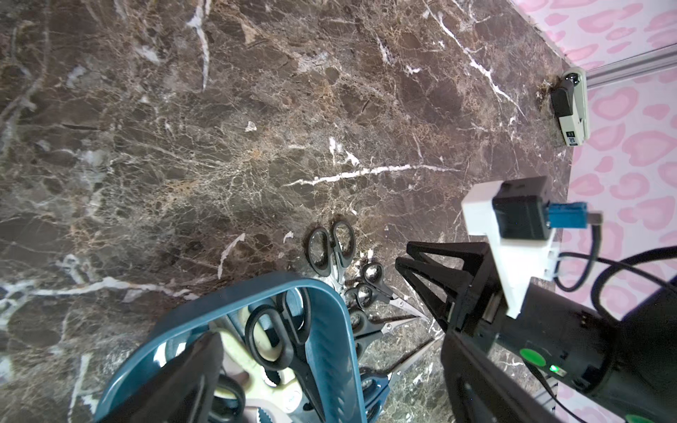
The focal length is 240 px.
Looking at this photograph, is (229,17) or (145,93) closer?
(145,93)

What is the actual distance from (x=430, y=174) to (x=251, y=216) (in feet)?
0.806

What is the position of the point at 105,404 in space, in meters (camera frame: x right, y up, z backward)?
(-0.119, -0.096, -0.125)

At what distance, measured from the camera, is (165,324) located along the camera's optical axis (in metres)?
0.152

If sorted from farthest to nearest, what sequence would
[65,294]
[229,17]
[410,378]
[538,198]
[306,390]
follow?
[410,378]
[306,390]
[229,17]
[65,294]
[538,198]

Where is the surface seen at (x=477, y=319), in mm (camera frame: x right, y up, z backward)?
(119, -83, -193)

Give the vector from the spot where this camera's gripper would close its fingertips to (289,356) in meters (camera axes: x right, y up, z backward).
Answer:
(-0.038, -0.073, -0.121)

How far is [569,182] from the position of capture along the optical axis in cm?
57.0

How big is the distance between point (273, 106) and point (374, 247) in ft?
0.609

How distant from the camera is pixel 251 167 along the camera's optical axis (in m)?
0.216

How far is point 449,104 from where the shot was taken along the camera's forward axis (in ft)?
1.118

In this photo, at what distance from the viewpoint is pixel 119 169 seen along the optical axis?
0.563ft

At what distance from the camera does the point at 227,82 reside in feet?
0.662

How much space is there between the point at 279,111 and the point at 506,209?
197 mm

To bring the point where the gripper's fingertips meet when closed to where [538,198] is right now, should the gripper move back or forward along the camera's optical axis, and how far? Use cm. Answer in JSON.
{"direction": "forward", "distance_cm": 4.6}

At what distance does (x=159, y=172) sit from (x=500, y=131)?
493 mm

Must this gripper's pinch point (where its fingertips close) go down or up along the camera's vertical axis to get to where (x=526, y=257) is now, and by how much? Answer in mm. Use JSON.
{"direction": "up", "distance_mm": 21}

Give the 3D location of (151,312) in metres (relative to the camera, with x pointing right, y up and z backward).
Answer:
(-0.142, -0.075, -0.187)

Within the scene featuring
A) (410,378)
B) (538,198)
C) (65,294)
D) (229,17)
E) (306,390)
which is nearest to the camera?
(538,198)

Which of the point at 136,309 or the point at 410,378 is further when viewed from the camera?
the point at 410,378

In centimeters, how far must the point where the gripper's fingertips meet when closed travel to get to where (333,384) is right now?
19.3

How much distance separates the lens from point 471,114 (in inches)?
14.45

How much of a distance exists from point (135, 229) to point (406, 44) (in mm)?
339

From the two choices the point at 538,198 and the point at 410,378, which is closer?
the point at 538,198

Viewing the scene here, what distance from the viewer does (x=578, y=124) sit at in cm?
50.4

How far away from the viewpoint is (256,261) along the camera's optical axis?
22.4cm

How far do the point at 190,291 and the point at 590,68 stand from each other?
936 millimetres
